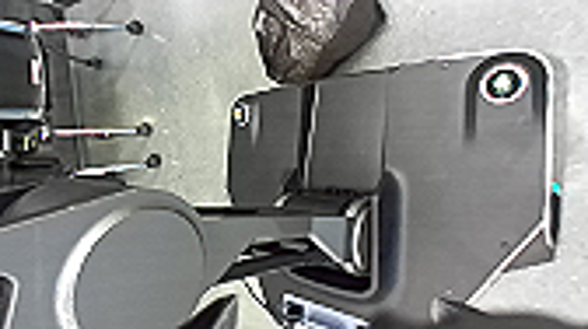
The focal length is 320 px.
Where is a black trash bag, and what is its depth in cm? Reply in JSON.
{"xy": [309, 29], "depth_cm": 75.2}
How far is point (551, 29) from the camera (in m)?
0.63
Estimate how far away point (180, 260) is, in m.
0.26
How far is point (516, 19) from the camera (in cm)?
66.0
